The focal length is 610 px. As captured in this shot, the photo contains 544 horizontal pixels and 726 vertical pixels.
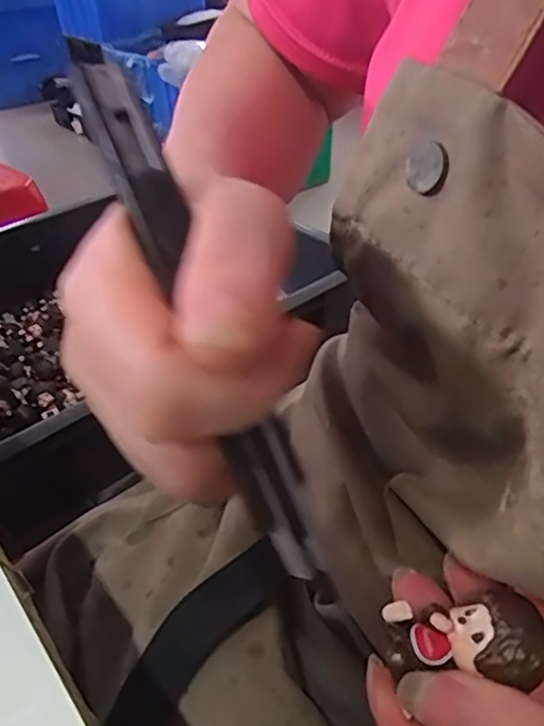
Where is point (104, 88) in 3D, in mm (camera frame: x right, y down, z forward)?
(-42, -69, 154)

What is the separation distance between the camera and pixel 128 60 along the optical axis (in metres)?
2.060

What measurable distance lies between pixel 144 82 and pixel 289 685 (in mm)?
2041

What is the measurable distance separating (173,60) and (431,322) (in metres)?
2.144

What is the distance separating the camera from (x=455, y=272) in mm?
159

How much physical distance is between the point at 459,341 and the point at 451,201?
1.44 inches

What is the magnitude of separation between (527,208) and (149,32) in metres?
2.336

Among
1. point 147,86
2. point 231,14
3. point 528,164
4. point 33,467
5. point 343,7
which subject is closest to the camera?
point 528,164

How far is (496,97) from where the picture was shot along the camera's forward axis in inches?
5.55

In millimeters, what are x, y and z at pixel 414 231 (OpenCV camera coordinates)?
(38, -36, 168)

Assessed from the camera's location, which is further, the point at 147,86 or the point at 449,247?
the point at 147,86

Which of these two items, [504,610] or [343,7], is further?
[343,7]

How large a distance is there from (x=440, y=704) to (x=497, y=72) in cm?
14.7

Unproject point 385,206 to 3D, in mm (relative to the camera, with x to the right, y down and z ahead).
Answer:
(32, -44, 174)

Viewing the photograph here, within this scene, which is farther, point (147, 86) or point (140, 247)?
point (147, 86)

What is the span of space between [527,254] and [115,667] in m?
0.237

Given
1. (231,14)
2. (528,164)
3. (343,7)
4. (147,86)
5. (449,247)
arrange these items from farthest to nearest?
(147,86) → (231,14) → (343,7) → (449,247) → (528,164)

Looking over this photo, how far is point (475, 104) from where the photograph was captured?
145mm

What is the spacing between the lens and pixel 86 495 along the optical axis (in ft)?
1.837

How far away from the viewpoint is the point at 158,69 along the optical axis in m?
1.917

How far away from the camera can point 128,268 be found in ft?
0.467

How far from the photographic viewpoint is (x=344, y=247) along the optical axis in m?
0.200

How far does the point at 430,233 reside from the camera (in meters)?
0.163
